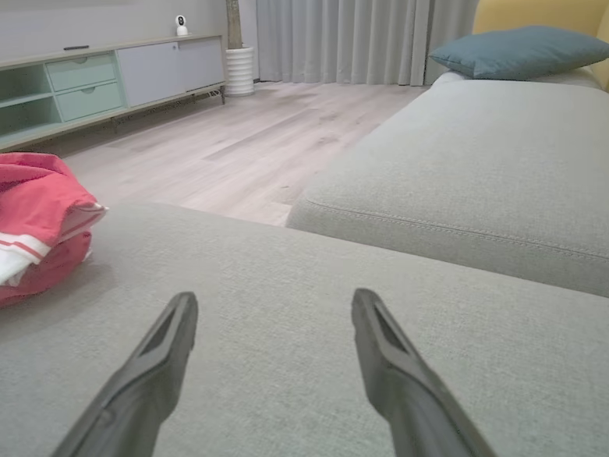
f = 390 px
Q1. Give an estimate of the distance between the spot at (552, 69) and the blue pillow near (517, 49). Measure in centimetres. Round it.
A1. 13 centimetres

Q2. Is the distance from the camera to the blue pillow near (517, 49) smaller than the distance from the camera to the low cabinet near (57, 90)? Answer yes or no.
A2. yes

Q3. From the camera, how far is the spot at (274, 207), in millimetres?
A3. Roughly 1400 millimetres.

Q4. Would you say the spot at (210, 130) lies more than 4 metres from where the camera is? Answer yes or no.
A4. no

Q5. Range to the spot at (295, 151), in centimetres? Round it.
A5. It's roughly 199 centimetres from the lens.

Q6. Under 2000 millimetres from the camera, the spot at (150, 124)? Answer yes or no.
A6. no

